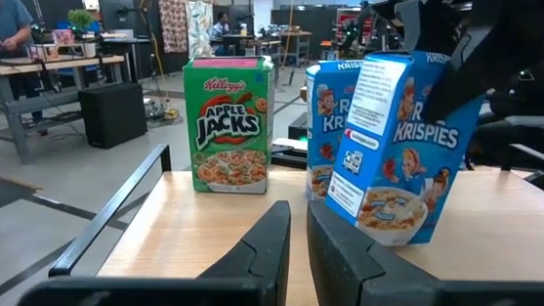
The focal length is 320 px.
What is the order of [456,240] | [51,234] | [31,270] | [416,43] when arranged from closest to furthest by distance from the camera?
[416,43] < [456,240] < [31,270] < [51,234]

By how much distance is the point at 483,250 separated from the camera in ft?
0.78

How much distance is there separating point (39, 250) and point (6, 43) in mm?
2146

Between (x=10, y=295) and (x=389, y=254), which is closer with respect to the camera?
(x=389, y=254)

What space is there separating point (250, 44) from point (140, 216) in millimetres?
5542

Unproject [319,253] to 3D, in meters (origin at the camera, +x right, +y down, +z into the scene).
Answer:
(0.013, 0.027, 0.085)

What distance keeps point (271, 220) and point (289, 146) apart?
73.5 centimetres

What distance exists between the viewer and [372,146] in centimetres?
19.8

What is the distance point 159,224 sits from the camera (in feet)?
0.87

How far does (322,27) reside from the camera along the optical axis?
5.20 metres

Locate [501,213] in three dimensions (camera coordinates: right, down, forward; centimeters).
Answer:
(21.2, 5.6, 28.7)

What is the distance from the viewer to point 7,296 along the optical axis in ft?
4.59

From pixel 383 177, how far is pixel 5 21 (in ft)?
12.14

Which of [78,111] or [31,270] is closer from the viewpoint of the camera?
[31,270]

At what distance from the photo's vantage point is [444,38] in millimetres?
234

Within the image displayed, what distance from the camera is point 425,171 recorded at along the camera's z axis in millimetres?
210

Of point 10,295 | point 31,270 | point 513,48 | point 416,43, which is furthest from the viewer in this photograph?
point 31,270

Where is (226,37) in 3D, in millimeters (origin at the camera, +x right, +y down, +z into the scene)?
(-771, -1933, 5361)

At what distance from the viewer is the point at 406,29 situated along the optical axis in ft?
0.76

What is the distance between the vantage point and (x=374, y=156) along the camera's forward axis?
197 mm

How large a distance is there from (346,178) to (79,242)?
174 mm

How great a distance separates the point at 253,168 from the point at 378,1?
18.1 cm

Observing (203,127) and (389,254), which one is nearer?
(389,254)
